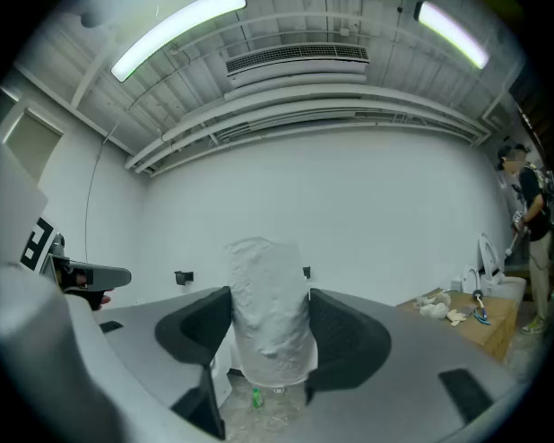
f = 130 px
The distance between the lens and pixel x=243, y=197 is 51.8 in.
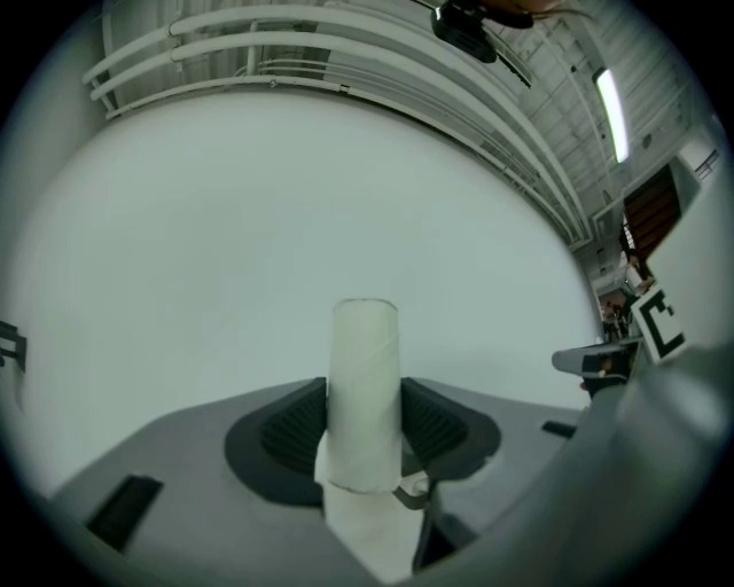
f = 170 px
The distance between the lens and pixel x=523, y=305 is 17.3 in.
